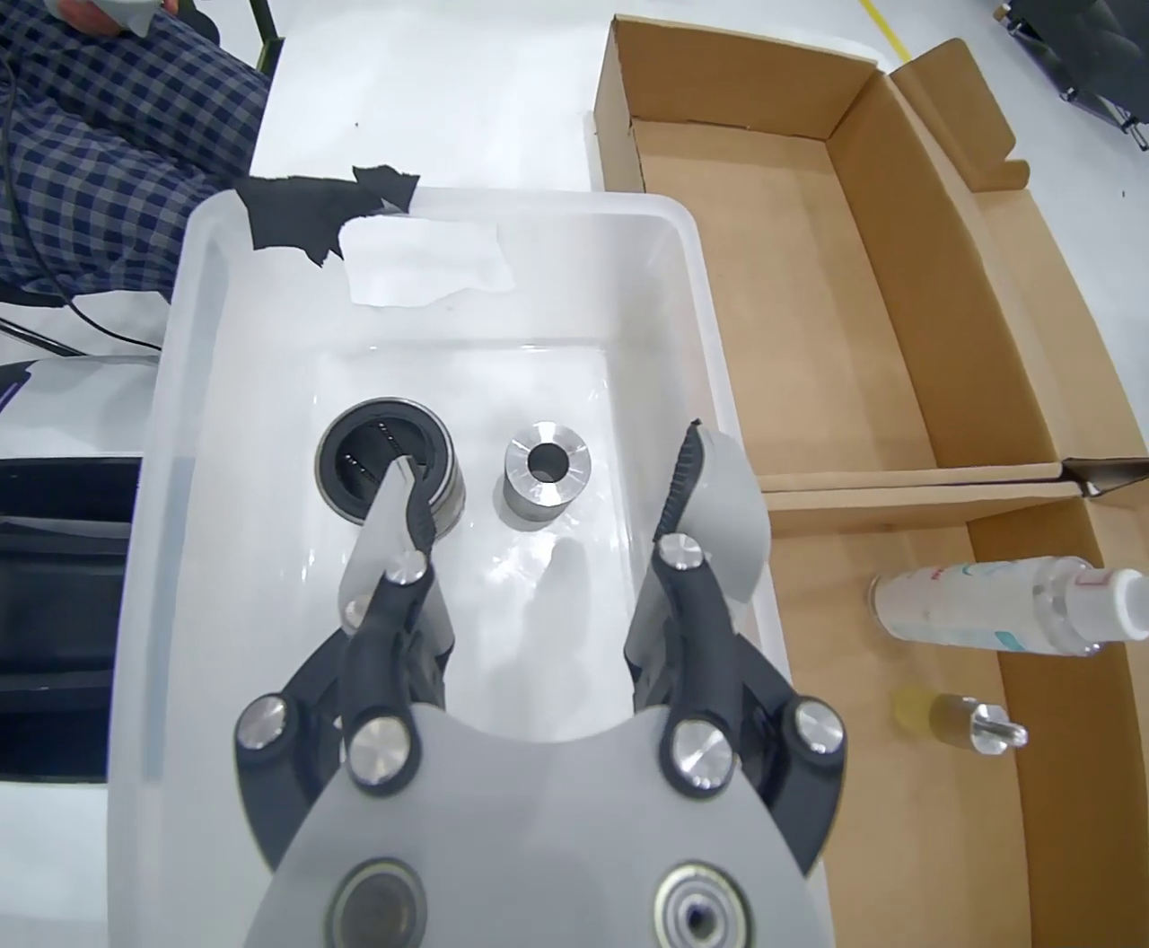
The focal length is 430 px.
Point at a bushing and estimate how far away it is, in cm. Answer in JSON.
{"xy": [534, 509], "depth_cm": 19.7}
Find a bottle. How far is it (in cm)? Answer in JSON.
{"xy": [989, 609], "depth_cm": 17.1}
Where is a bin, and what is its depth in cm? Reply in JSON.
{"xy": [173, 376], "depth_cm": 13.7}
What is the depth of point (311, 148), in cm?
29.0
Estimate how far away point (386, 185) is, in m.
0.16
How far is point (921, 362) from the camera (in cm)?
27.8
